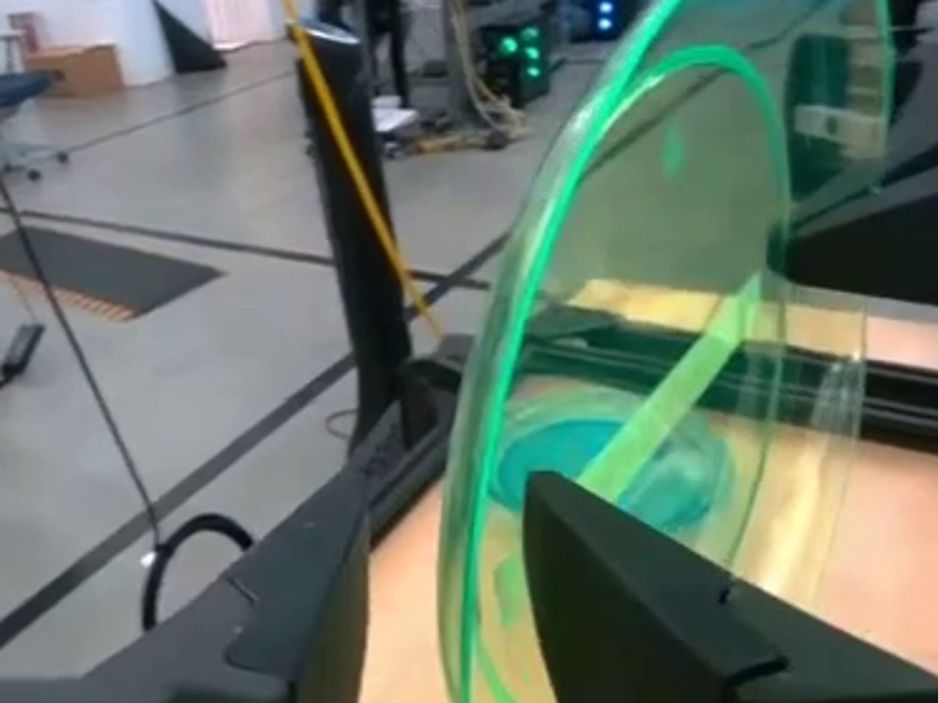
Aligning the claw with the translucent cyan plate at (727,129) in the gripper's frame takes 6.0 centimetres to the right and 4.7 centimetres up.
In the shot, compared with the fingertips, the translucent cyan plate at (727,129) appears higher.
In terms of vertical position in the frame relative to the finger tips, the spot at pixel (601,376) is further up.
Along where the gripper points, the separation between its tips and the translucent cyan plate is 6.9 centimetres.
